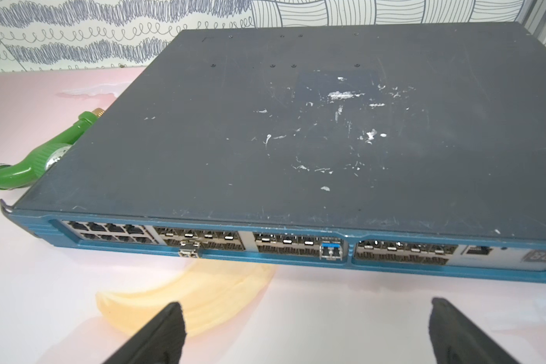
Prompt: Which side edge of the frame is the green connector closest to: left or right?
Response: left

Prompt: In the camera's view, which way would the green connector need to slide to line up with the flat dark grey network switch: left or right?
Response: right

